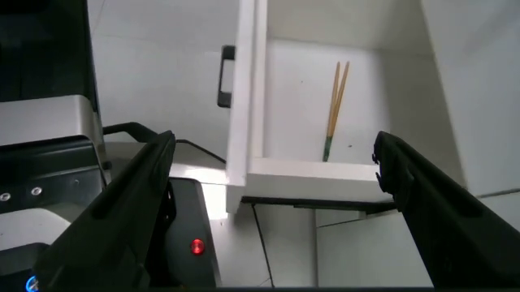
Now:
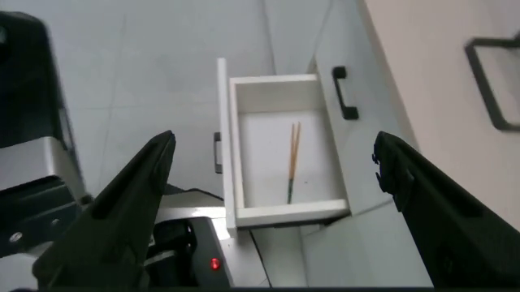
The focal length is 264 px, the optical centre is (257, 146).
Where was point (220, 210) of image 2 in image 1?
[216, 173]
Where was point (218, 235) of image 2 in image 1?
[207, 207]
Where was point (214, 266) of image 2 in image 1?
[196, 250]
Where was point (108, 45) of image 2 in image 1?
out of view
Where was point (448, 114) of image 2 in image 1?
out of view
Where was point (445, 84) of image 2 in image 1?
out of view
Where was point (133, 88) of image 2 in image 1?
[124, 16]
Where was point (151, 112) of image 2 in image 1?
[142, 47]
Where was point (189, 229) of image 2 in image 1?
[169, 196]
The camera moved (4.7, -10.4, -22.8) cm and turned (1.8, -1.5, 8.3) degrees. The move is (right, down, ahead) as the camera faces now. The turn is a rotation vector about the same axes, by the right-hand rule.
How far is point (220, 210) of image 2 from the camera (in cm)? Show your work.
Same point in image 1: (216, 173)
Lens distortion: small
Corrected for the turn = (216, 173) rotated by (-1.8, 1.5, -8.3) degrees = (228, 186)
Shift in y = 186 − 210 = -24 px
Pixels from centre = 186 − 146 = 40 px
Depth = (focal length × move down − pixels from centre × move ahead) ÷ shift = (264 × (-10.4) − 40 × (-22.8)) ÷ (-24) = (-2745.6 − (-912)) ÷ (-24) = -1833.6 ÷ (-24) = 76.4 cm
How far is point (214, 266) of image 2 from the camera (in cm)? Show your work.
Same point in image 1: (196, 250)
Lens distortion: small
Corrected for the turn = (196, 250) rotated by (-1.8, 1.5, -8.3) degrees = (219, 266)
Shift in x = 219 − 214 = 5 px, too small to triangulate
Estimated depth ≈ 69.4 cm
